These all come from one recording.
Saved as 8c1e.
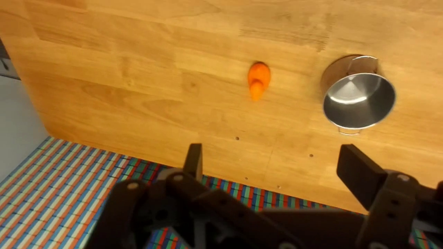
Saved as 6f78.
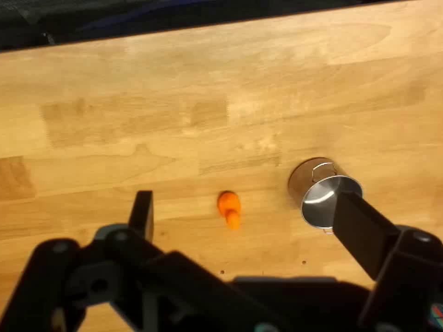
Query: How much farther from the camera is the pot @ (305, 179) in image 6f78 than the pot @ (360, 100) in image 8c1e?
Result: 4.2 in
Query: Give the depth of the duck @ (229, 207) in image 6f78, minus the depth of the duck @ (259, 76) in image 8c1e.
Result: 5.3 in
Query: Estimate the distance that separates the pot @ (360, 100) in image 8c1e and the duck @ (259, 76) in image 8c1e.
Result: 6.8 in
